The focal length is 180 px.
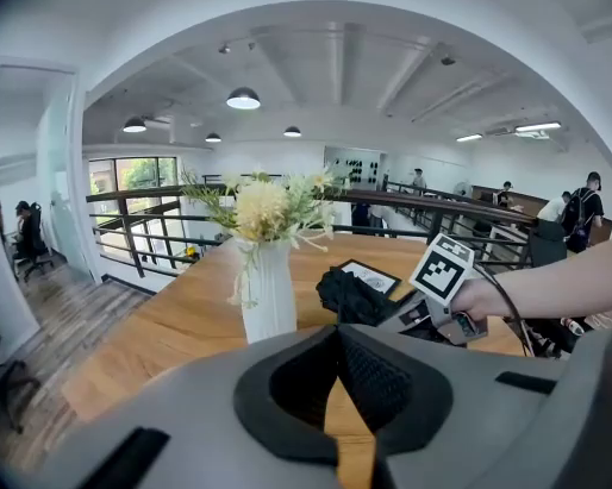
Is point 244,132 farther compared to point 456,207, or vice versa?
point 244,132

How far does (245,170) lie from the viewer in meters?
6.829

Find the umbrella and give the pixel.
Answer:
(350,295)

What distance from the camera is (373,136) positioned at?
5.633m

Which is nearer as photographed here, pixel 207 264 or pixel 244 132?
pixel 207 264

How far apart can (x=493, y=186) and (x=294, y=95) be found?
7.373 meters

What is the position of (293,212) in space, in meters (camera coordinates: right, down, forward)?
(-0.015, -0.038, 0.212)

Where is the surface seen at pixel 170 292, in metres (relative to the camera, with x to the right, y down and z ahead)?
(-0.405, 0.141, 0.473)

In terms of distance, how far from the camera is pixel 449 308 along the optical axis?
20.4cm

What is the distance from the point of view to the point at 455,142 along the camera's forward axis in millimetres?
4974

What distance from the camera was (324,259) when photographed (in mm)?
700

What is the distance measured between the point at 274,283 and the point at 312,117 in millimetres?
6928

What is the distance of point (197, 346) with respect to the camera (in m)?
0.320

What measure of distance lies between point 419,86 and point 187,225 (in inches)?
348.24

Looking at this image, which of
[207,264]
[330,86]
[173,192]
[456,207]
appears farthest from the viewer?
[330,86]

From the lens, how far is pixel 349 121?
17.906ft

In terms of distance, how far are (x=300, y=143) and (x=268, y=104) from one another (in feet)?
5.857

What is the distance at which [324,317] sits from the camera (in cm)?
42.0
